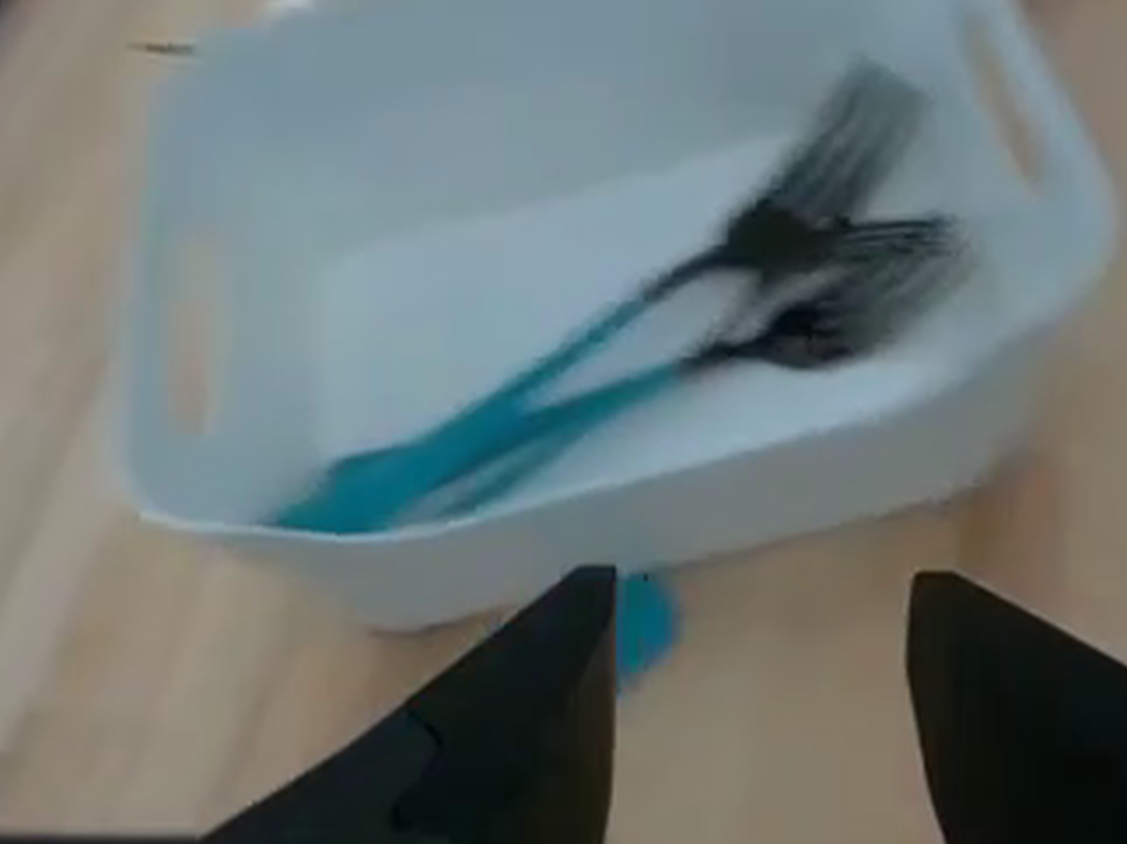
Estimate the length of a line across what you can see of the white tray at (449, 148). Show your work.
True size: about 19.5 cm
Edge pixels: (125, 390), (1075, 122)
Size in the image = sqrt((1075 - 125)^2 + (390 - 122)^2) = 987 px
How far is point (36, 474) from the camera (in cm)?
32.0
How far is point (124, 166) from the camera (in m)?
0.378
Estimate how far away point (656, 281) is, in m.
0.303
